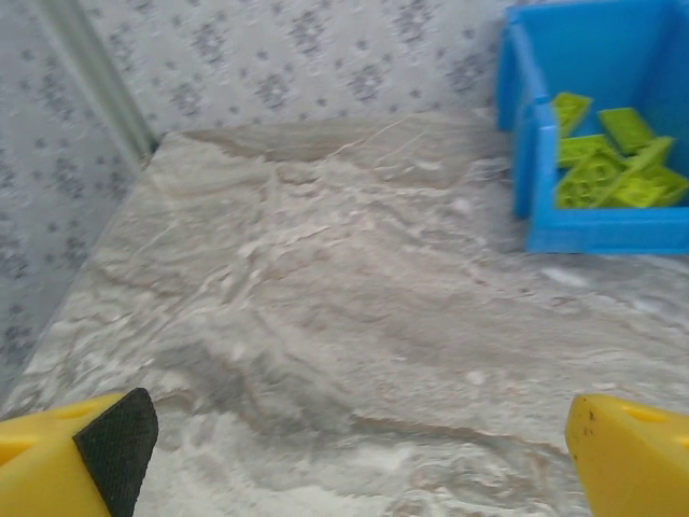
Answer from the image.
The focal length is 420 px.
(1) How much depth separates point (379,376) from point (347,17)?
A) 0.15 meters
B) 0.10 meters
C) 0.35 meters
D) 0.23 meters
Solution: A
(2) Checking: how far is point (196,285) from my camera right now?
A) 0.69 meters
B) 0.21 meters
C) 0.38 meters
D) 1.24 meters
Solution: C
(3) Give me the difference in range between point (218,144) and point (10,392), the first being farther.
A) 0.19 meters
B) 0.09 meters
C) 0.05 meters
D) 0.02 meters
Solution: A
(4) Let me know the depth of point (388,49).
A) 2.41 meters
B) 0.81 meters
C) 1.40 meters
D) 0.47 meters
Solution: D
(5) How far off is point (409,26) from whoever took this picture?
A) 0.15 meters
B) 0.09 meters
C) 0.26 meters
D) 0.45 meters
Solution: D
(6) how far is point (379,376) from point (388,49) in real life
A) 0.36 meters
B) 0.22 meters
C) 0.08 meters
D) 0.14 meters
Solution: A
